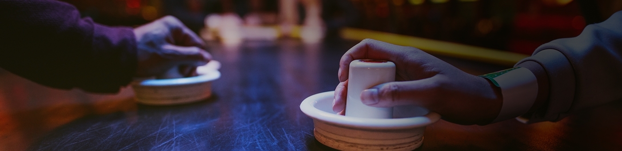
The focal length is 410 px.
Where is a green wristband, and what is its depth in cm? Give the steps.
Location: (496, 74)
Edge pixels: (477, 76), (520, 67)
Apparent size = √((520 - 477)² + (76 - 67)²) = 44 px
True size ≈ 3.8 cm
Distance from the camera = focal length × true size / apparent size = 410 × 3.8 / 44 = 35.4 cm
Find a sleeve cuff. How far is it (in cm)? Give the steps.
Location: (516, 92)
Edge pixels: (508, 118), (522, 68)
Apparent size = √((522 - 508)² + (118 - 68)²) = 52 px
True size ≈ 4.6 cm
Distance from the camera = focal length × true size / apparent size = 410 × 4.6 / 52 = 36.3 cm
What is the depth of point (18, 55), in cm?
45.1
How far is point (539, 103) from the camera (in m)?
0.381
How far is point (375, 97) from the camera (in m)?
0.311
